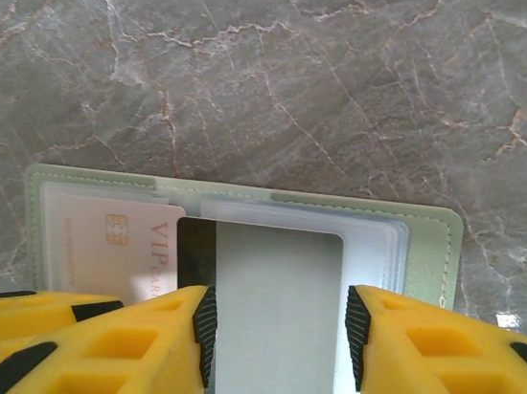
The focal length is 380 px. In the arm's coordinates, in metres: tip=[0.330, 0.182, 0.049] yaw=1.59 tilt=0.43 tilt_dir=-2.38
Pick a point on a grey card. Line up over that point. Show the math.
Grey card: at (276, 270)
Spot straight below the gripper: (309, 256)
Offset right in the image ≈ -0.011 m
Offset up in the image ≈ -0.006 m
Image right, in the arm's axes = (cos(yaw), sin(yaw)) = (cos(1.59), sin(1.59)) = (-0.019, 1.000)
Image up, in the arm's axes = (-sin(yaw), cos(yaw)) = (-1.000, -0.019)
Move = offset right × image right + offset up × image up = -0.011 × (-0.019, 1.000) + (-0.006) × (-1.000, -0.019) = (0.006, -0.011) m
Target = tip + move = (0.330, 0.182) + (0.006, -0.011) = (0.336, 0.171) m
Distance to move = √(0.006² + (-0.011)²) = 0.013 m
Lined up before the move (within 0.02 m)? 0.013 < 0.02, so yes
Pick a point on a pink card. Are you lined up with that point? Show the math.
Pink card: at (104, 241)
Spot straight below the gripper: (309, 256)
Offset right in the image ≈ -0.077 m
Offset up in the image ≈ -0.002 m
Image right, in the arm's axes = (cos(yaw), sin(yaw)) = (cos(1.59), sin(1.59)) = (-0.019, 1.000)
Image up, in the arm's axes = (-sin(yaw), cos(yaw)) = (-1.000, -0.019)
Move = offset right × image right + offset up × image up = -0.077 × (-0.019, 1.000) + (-0.002) × (-1.000, -0.019) = (0.003, -0.077) m
Target = tip + move = (0.330, 0.182) + (0.003, -0.077) = (0.333, 0.105) m
Distance to move = √(0.003² + (-0.077)²) = 0.077 m
Lined up (within 0.02 m)? 0.077 ≥ 0.02, so no
